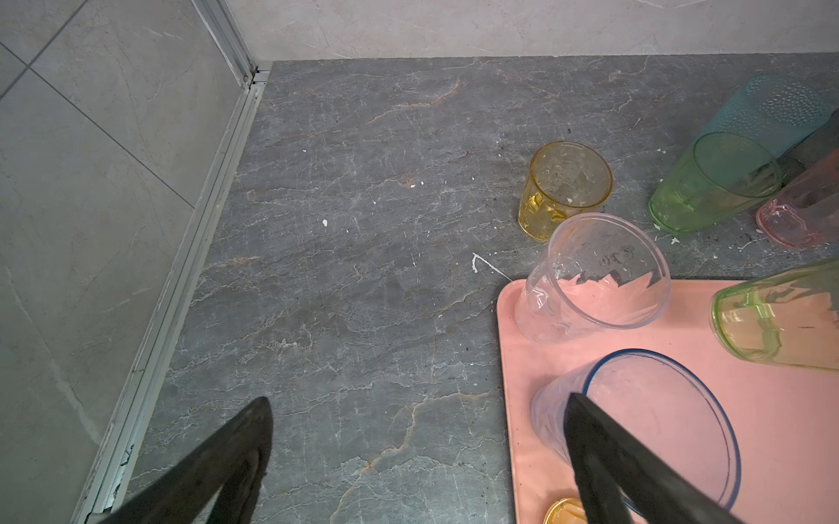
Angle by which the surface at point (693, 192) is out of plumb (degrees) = 9
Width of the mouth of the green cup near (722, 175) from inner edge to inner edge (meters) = 0.076
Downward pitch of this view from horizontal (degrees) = 66
